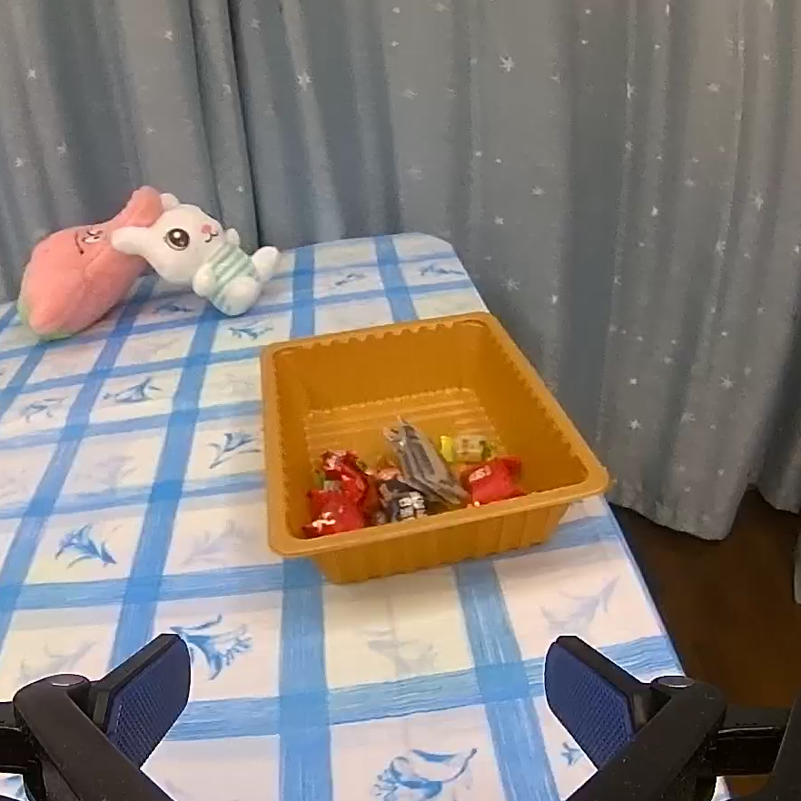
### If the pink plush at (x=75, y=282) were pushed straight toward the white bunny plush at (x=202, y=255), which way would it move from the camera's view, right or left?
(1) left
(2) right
(2)

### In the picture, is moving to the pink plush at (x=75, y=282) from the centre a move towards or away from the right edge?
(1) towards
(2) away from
(2)

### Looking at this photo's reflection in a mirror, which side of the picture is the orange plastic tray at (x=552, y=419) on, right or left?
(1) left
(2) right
(1)

